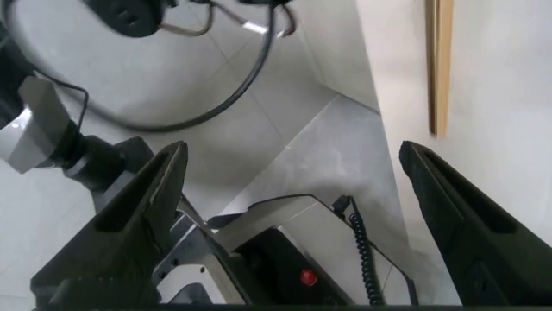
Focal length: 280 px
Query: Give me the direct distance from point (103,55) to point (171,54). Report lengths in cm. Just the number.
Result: 13.6
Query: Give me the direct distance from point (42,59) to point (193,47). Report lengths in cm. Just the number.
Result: 29.0
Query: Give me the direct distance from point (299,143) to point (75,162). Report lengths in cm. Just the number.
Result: 62.6
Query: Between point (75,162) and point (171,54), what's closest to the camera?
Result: point (75,162)
